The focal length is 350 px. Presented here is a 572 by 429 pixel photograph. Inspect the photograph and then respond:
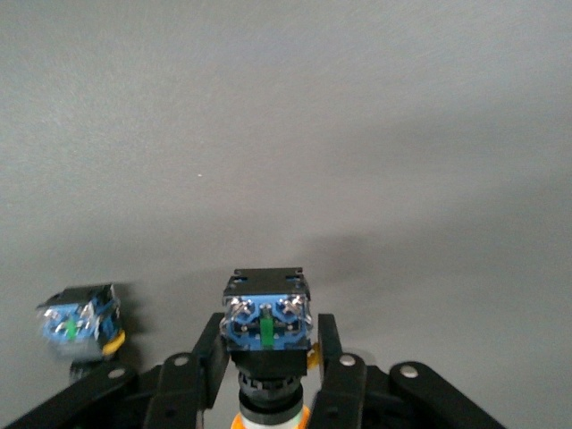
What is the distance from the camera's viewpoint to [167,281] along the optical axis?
23.9cm

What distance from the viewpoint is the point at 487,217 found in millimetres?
229

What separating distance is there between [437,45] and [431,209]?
0.10 metres

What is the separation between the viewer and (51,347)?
0.22 meters

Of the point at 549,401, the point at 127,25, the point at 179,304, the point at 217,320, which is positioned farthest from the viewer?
the point at 549,401

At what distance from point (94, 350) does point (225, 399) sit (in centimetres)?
10.5

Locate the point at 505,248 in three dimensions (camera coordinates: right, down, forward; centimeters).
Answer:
(14.9, 2.2, 23.5)

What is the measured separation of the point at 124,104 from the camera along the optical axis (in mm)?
207

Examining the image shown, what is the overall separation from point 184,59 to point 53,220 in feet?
0.45

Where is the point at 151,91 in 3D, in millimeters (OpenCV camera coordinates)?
(-82, -74, 206)

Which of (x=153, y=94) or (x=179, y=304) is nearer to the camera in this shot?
(x=153, y=94)

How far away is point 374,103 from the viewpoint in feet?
0.69

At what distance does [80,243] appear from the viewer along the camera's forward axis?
0.23 metres

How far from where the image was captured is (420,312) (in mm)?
247

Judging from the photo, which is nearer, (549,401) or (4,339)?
(4,339)

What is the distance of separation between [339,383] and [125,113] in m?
0.19

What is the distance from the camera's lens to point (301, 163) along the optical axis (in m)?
0.22

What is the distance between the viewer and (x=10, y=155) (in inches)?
8.45

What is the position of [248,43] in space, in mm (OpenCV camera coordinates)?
(-23, -100, 199)

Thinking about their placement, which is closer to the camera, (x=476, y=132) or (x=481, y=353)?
(x=476, y=132)

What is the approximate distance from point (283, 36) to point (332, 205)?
105 millimetres

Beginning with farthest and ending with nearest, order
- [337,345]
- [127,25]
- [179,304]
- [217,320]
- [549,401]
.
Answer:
[549,401]
[179,304]
[127,25]
[217,320]
[337,345]

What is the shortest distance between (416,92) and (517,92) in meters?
0.06
